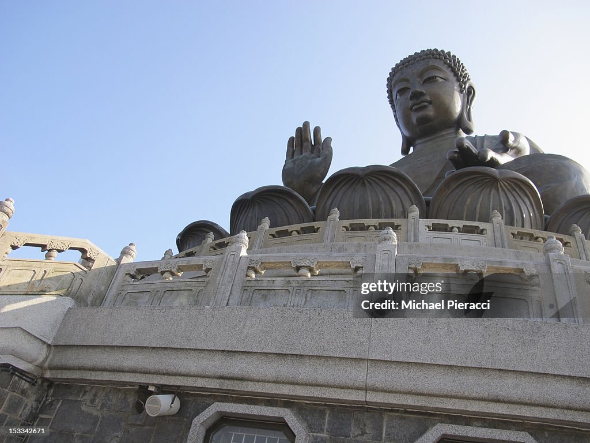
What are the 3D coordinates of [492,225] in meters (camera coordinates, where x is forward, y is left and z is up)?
(6.93, -2.47, -0.05)

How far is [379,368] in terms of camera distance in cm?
354

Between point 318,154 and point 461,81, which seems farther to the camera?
point 461,81

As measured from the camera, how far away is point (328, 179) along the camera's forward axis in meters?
8.89

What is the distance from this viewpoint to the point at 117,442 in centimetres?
383

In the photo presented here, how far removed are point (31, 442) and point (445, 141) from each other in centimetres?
1121

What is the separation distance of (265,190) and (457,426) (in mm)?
6234

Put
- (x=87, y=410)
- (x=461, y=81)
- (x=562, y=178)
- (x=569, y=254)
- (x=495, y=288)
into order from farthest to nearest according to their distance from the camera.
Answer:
(x=461, y=81), (x=562, y=178), (x=569, y=254), (x=495, y=288), (x=87, y=410)

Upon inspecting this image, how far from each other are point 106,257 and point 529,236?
5.06 m

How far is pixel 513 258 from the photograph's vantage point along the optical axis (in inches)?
235

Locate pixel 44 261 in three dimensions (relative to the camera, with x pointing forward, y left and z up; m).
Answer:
(4.80, 2.18, -0.35)

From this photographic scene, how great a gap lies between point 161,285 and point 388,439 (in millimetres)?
2478

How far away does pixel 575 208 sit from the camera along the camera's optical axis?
811cm

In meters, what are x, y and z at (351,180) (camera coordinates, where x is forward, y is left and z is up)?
(8.79, -0.90, 0.65)

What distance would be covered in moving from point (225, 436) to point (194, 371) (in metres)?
0.48

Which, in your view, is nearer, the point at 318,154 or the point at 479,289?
the point at 479,289

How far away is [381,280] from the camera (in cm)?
432

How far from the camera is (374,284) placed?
4324 millimetres

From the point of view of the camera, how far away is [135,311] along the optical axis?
4.28 metres

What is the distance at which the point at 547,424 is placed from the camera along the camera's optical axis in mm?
3268

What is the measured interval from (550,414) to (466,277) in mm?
1572

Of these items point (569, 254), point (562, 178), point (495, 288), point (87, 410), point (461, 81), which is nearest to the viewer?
point (87, 410)

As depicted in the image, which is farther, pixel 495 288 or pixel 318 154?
pixel 318 154
